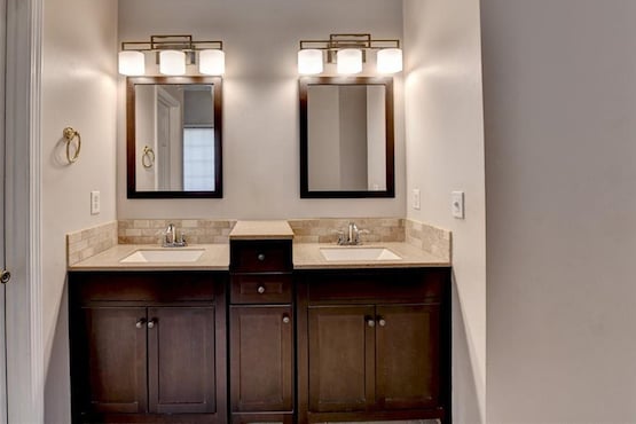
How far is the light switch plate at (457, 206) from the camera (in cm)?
161.9
